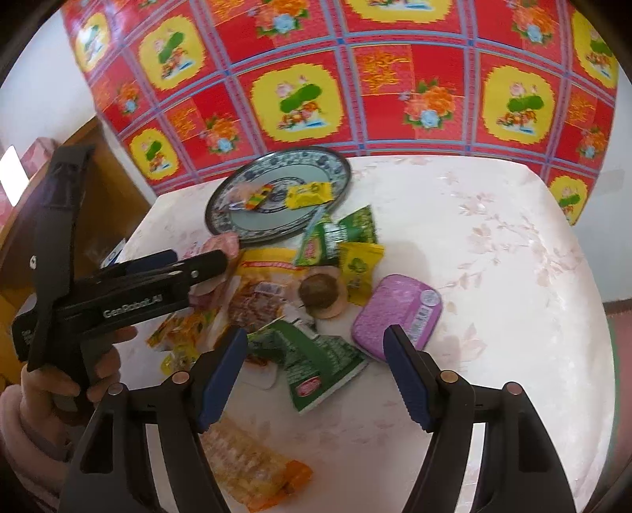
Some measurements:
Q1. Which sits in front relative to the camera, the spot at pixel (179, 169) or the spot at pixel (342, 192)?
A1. The spot at pixel (342, 192), by the look of it.

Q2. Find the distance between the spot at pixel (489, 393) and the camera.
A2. 61 mm.

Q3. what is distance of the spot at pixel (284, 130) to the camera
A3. Somewhere near 294 mm.

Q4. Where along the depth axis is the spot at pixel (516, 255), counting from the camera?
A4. Maybe 150 mm.

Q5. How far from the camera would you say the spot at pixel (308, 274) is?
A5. Looks like 186 mm.

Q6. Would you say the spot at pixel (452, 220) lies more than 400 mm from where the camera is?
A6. No.

